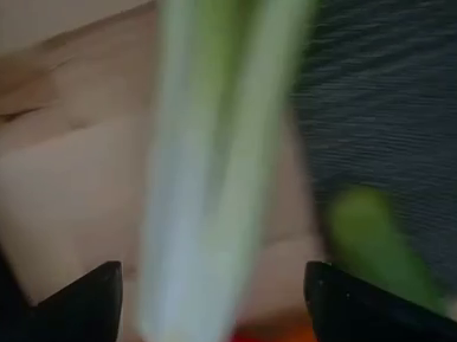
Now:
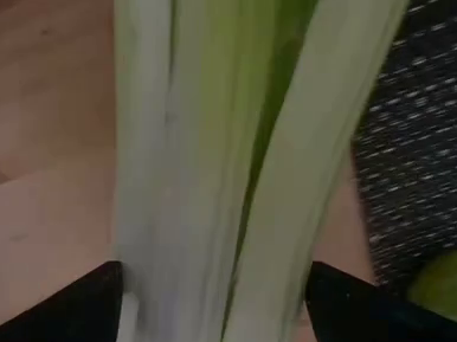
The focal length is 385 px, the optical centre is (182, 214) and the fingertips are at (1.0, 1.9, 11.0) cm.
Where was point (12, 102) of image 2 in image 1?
[97, 80]
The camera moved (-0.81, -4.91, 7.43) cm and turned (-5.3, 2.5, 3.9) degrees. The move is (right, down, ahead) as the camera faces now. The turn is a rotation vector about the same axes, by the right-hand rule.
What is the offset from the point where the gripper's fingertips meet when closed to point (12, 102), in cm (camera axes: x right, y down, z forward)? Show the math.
In image 1: (97, 80)
Lens distortion: small
With the camera's turn undone = (97, 80) rotated by (5.3, -2.5, -3.9) degrees = (65, 44)
Disparity in y = 44 - 102 = -58 px
Pixels from centre = 44 - 214 = -170 px
Depth = (focal length * move down - pixels from centre * move ahead) / disparity = (385 * (-4.91) - (-170) * 7.43) / (-58) = (-1890.35 - (-1263.1)) / (-58) = -627.25 / (-58) = 10.8 cm
Right of the camera = (x - centre x) * depth / focal length = (12 - 182) * 10.8 / 385 = -4.8 cm
Down from the camera = (y - centre y) * depth / focal length = (102 - 214) * 10.8 / 385 = -3.1 cm
From the fingertips = (right, down, depth) - fingertips = (-4.8, -3.1, 10.8) - (1.0, 1.9, 11.0) = (-5.8, -5.0, -0.2) cm
Would the fingertips close on that exact spot? no
